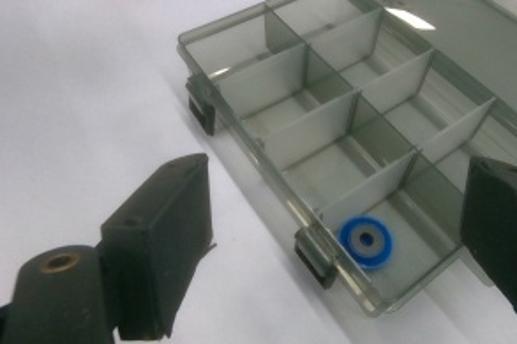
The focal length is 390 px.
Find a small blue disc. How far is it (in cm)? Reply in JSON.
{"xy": [366, 239], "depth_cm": 20.8}
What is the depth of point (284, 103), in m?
0.265
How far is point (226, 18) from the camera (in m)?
0.249
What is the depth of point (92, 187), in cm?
22.4
